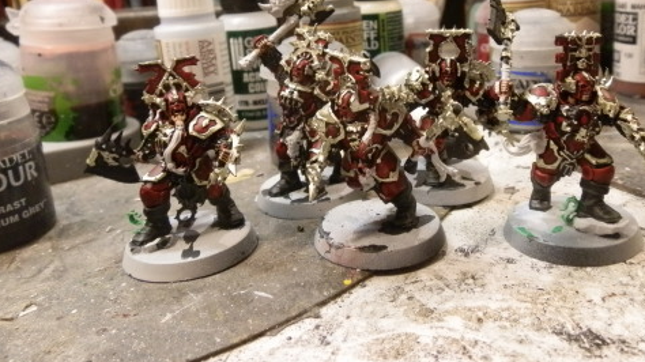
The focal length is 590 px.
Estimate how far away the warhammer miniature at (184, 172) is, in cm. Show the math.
Edges: (175, 59), (175, 282)
Physical size ~ 5.3 cm
Size in pixels = 282 - 59 = 223 px
Distance from the camera = focal length * physical size / size in pixels = 590 * 5.3 / 223 = 14.0 cm
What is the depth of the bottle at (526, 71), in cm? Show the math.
Edges: (552, 10), (510, 129)
Physical size ~ 4.6 cm
Size in pixels = sqrt((552 - 510)**2 + (129 - 10)**2) = 126 px
Distance from the camera = focal length * physical size / size in pixels = 590 * 4.6 / 126 = 21.5 cm
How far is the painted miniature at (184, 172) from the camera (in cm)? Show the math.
Edges: (174, 59), (174, 282)
Physical size ~ 5.3 cm
Size in pixels = 282 - 59 = 223 px
Distance from the camera = focal length * physical size / size in pixels = 590 * 5.3 / 223 = 14.0 cm
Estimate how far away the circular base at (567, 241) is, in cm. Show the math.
Edges: (503, 226), (643, 241)
Physical size ~ 3.4 cm
Size in pixels = sqrt((643 - 503)**2 + (241 - 226)**2) = 141 px
Distance from the camera = focal length * physical size / size in pixels = 590 * 3.4 / 141 = 14.2 cm
